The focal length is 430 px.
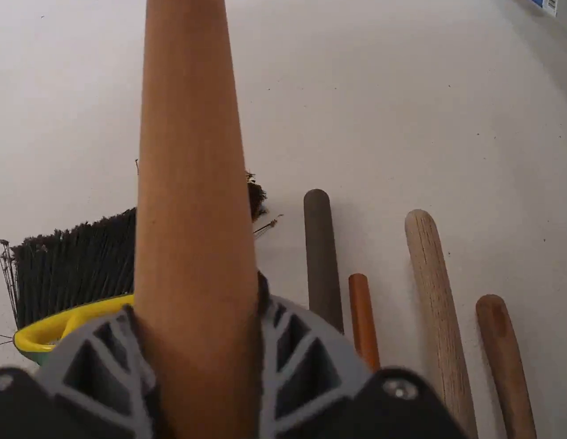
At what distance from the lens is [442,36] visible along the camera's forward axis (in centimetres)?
82.5

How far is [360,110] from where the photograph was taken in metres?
0.73

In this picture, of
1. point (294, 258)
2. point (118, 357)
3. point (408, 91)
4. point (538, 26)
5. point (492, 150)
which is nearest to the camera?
point (118, 357)

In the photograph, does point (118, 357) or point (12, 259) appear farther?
point (12, 259)

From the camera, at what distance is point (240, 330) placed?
4.16 inches

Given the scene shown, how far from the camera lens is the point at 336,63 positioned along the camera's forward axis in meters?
0.82

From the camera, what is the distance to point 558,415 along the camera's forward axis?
0.41 m

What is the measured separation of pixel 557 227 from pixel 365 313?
268 millimetres

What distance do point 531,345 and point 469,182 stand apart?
0.23 metres

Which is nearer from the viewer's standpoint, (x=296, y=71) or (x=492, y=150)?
(x=492, y=150)

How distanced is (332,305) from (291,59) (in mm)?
562

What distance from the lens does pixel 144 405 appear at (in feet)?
0.26

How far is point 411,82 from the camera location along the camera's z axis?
752 mm

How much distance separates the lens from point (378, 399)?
8.2cm

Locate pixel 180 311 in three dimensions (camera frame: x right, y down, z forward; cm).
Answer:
(-2.4, 2.2, 10.2)

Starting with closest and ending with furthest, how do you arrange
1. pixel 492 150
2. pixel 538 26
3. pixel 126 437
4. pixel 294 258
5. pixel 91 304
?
1. pixel 126 437
2. pixel 91 304
3. pixel 294 258
4. pixel 492 150
5. pixel 538 26

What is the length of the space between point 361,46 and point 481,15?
251 mm

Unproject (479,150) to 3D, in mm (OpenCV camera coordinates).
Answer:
(281, -96, 634)

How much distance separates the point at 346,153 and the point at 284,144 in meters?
0.10

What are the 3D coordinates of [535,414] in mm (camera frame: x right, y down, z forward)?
(244, 187, 416)

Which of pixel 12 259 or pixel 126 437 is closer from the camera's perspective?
pixel 126 437

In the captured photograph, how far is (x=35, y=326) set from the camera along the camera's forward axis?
471 millimetres

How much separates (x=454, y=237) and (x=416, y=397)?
506mm
